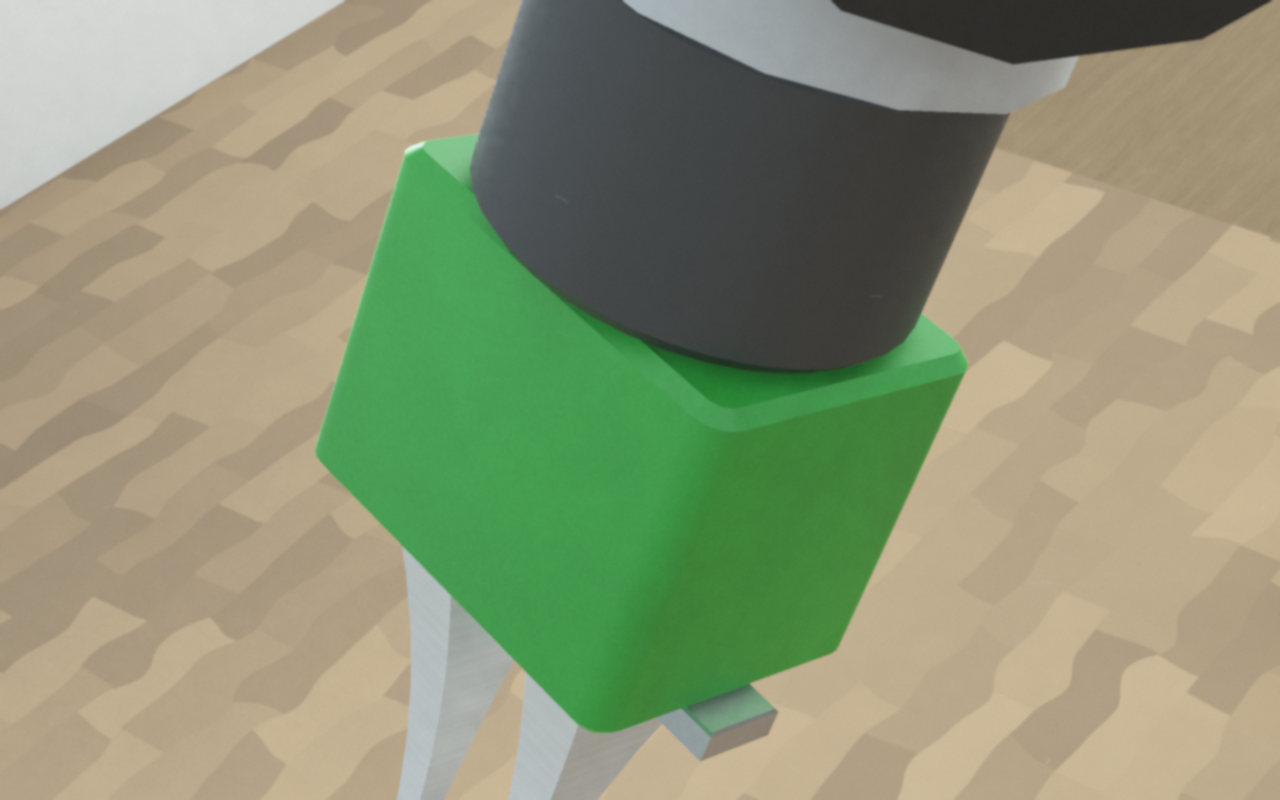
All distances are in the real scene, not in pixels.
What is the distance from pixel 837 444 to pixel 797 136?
0.180ft

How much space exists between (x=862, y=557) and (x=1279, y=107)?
262.7 cm

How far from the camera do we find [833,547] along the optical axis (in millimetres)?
387

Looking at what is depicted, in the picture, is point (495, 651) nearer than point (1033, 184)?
Yes

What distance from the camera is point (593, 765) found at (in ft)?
1.365

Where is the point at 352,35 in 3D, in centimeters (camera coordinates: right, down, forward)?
(-14.8, -18.8, 130.6)

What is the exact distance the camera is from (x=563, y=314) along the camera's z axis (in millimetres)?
361

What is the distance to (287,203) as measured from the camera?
3.872 ft

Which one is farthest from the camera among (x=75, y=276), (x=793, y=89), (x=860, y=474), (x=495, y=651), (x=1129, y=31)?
(x=75, y=276)

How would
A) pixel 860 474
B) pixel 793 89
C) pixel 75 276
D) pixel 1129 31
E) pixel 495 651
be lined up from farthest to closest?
pixel 75 276
pixel 495 651
pixel 860 474
pixel 793 89
pixel 1129 31

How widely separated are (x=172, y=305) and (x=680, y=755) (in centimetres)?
36.4

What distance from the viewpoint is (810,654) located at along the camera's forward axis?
404 millimetres

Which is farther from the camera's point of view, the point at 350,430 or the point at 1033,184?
the point at 1033,184

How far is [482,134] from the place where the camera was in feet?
1.210

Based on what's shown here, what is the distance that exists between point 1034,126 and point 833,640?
2551mm

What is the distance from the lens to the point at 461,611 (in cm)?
42.0

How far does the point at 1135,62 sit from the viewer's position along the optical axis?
3001 millimetres

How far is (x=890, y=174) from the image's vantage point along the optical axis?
0.340m

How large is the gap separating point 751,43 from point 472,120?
920 mm

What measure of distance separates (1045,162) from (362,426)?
2.502 meters

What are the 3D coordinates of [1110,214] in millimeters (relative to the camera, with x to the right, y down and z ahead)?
(211, -83, 1136)

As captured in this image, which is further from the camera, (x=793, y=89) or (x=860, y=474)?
(x=860, y=474)

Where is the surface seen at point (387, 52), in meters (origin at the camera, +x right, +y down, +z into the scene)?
(-0.129, -0.177, 1.290)
